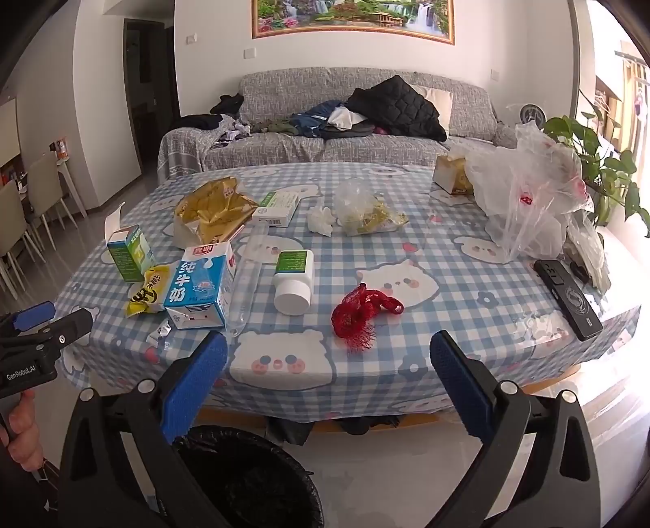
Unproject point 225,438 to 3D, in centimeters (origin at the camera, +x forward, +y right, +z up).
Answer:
(31.4, -17.6, -28.8)

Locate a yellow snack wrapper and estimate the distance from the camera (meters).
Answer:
(148,293), 0.271 meters

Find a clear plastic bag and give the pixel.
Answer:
(528, 195)

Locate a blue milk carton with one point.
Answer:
[201,288]

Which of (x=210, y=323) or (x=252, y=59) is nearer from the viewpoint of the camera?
(x=210, y=323)

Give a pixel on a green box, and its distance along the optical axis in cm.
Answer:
(130,254), 26.9 cm

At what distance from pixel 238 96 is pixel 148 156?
8.883ft

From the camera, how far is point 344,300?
0.866 ft

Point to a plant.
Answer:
(601,171)

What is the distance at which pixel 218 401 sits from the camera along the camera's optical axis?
28.0 cm

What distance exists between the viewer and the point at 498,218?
0.36 m

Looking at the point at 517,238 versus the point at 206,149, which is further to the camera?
the point at 206,149

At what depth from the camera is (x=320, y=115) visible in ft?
4.14

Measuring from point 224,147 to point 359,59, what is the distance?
122.6cm

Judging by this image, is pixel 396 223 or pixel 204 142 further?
pixel 204 142

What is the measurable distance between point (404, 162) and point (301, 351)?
1.15 meters

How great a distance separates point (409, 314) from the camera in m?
0.27

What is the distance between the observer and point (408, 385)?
0.753ft

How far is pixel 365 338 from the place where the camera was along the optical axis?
23.6 centimetres

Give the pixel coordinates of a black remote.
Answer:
(567,297)

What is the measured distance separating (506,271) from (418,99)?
4.295 ft

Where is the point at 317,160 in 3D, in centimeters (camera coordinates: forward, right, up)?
(112.3, -6.5, 49.7)

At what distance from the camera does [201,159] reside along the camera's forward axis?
1.11m
